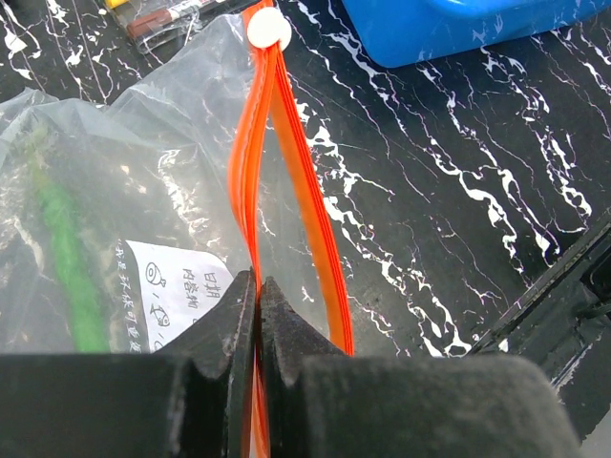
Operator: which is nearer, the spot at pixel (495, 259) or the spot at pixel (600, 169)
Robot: the spot at pixel (495, 259)
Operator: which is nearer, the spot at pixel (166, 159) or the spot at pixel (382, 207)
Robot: the spot at pixel (166, 159)
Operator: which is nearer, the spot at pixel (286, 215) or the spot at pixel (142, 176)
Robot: the spot at pixel (142, 176)
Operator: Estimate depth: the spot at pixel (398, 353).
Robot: 367 mm
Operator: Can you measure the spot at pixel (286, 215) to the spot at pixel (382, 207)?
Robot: 95 mm
